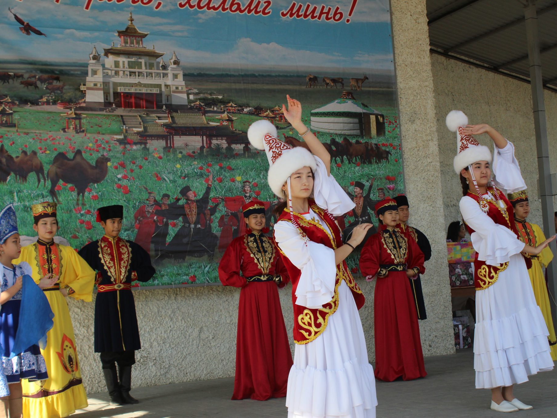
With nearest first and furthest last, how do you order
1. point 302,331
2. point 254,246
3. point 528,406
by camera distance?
point 302,331 → point 528,406 → point 254,246

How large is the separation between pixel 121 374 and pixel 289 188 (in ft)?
10.2

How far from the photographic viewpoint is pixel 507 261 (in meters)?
4.12

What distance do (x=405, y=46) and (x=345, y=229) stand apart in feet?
7.92

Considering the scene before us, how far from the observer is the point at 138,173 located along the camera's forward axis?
6052mm

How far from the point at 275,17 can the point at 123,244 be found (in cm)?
305

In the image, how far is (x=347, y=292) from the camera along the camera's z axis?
3.16 m

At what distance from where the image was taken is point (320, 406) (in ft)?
9.59

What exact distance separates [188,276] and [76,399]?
162 cm

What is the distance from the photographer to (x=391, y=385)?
5633 mm

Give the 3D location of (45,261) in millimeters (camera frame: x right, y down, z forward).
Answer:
(-1898, 428, 5031)

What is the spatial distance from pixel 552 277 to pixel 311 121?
3.73 meters

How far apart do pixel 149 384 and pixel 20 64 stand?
130 inches

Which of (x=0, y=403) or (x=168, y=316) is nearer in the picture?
(x=0, y=403)

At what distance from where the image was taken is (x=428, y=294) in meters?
7.10

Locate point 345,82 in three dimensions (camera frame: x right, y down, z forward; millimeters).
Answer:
(768, -1440, 6994)

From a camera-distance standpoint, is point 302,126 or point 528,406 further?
point 528,406

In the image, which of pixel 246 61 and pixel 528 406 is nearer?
pixel 528 406

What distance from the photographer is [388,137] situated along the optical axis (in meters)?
7.09

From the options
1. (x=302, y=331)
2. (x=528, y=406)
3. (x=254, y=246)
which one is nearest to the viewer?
(x=302, y=331)

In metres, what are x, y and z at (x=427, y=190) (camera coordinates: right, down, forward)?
(1.76, -0.22, 7.22)

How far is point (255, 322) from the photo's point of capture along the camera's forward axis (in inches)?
214

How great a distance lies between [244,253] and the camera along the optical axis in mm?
5601
